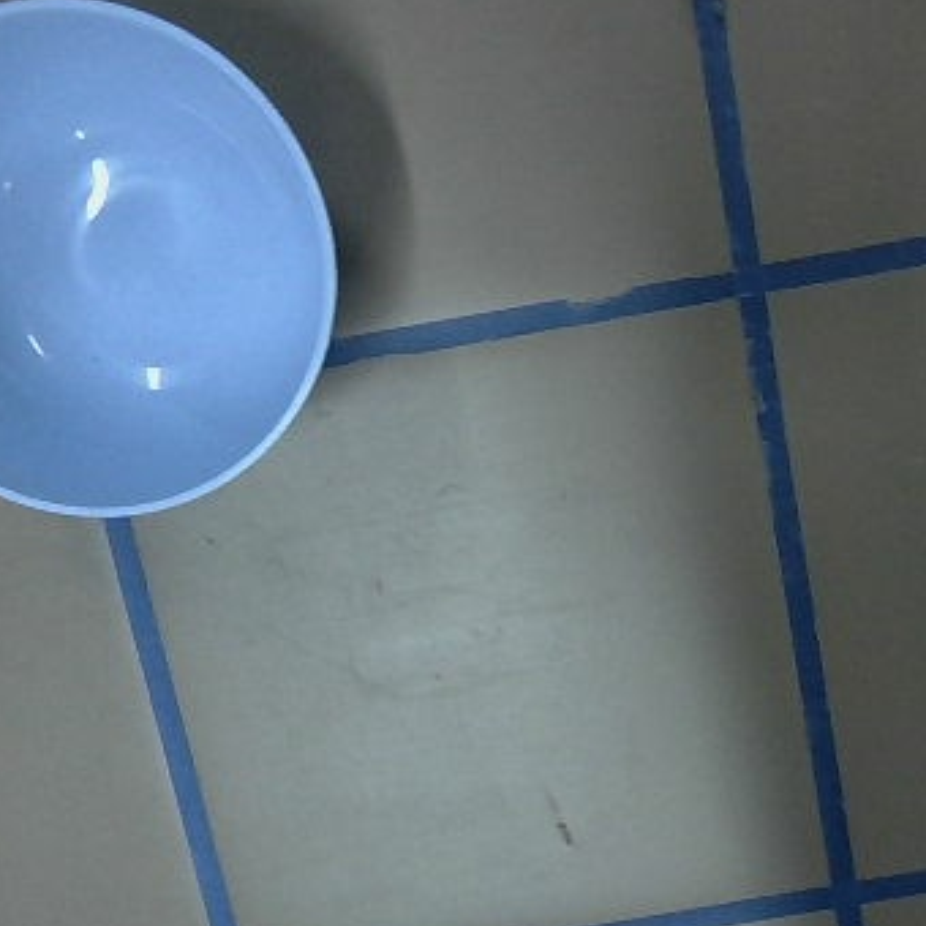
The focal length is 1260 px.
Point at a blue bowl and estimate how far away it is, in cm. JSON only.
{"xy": [83, 243], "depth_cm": 42.4}
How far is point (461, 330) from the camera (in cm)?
44.4
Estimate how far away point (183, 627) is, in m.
0.47
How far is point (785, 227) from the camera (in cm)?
43.8
